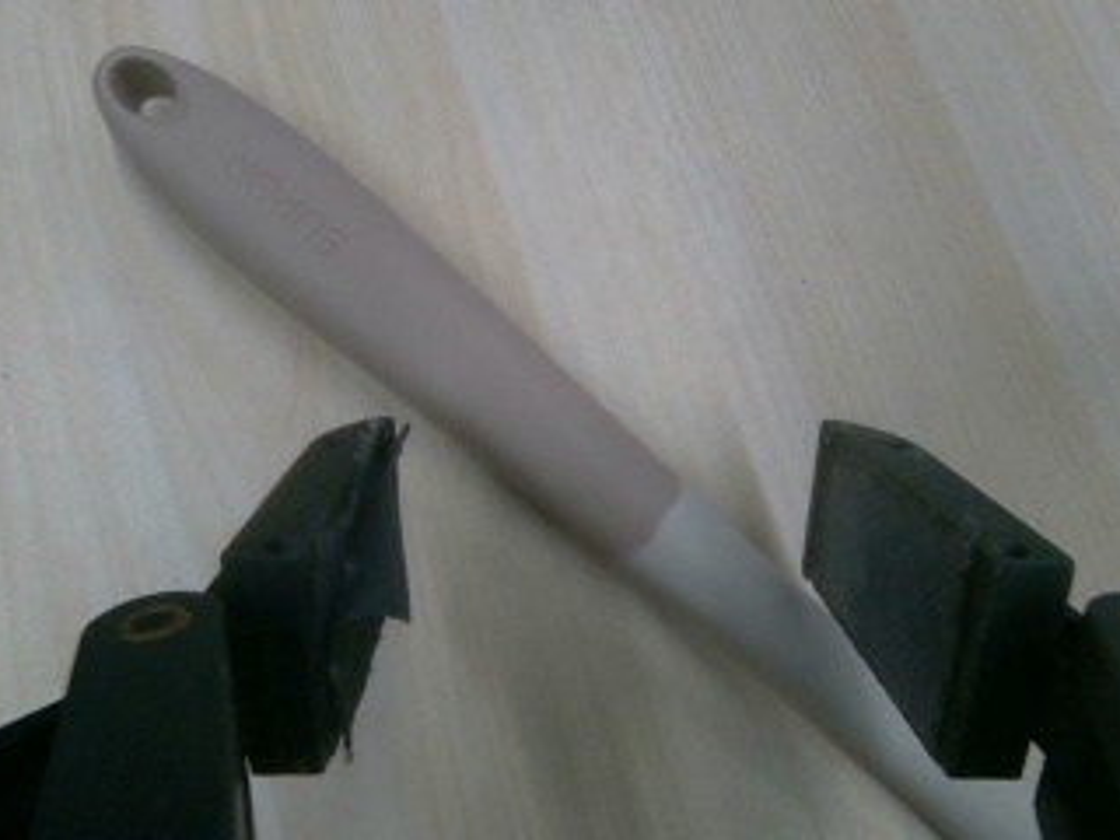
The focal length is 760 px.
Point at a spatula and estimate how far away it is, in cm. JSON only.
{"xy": [442, 330], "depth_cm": 11.4}
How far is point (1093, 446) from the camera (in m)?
0.121
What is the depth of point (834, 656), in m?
0.100
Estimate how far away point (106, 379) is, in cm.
12.6
